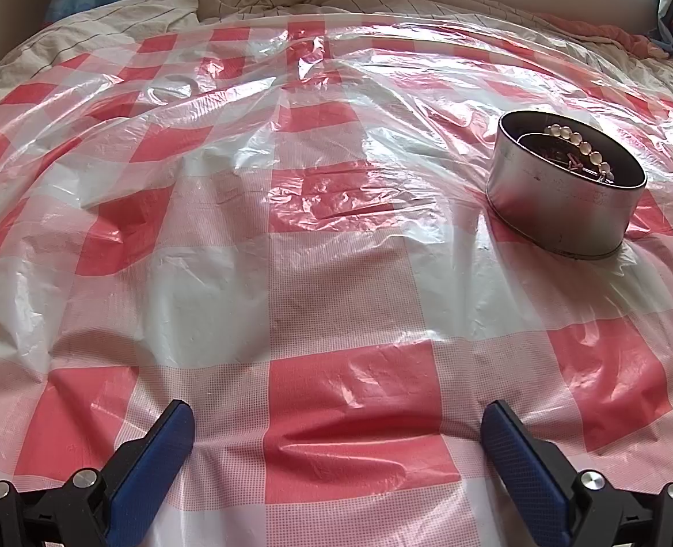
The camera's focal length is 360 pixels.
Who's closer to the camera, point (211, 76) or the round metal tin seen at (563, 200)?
The round metal tin seen at (563, 200).
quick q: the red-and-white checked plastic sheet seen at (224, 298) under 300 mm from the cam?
Yes.
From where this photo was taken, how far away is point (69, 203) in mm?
About 170 mm.
